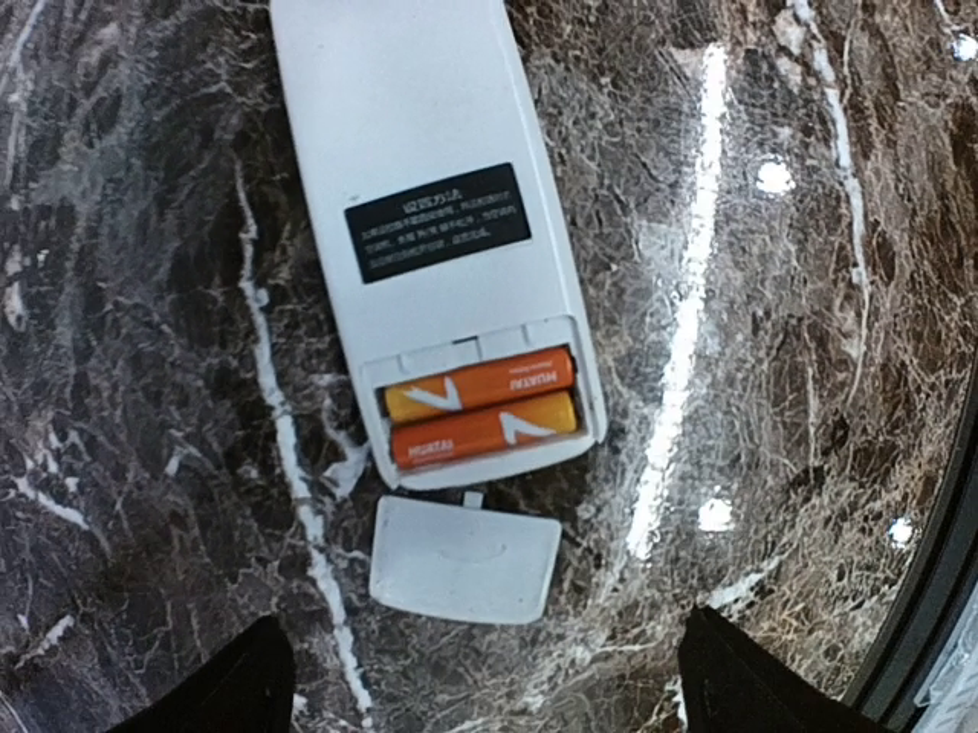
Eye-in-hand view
Prompt: Next: overall length of the black label. In centimeters, please.
Response: 3.6

Prompt: Tell me the distance from the camera to the black label. In centimeters, please.
Response: 10.6

Prompt: Would a 3cm slot accommodate the black label widthwise? (yes/no)
Response: yes

